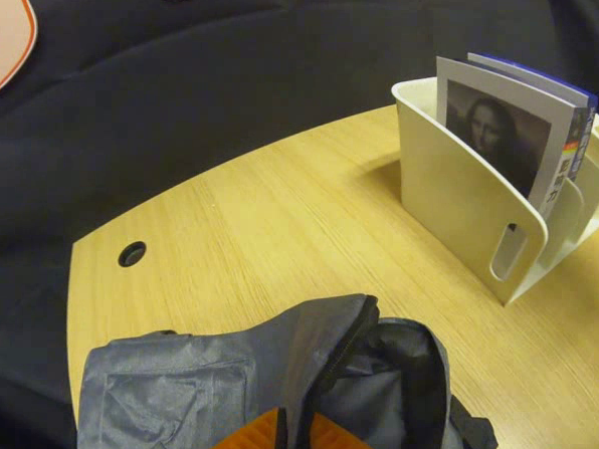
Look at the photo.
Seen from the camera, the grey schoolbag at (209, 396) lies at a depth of 25 centimeters.
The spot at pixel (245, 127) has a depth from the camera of 58 centimeters.
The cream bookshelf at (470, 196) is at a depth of 30 centimeters.
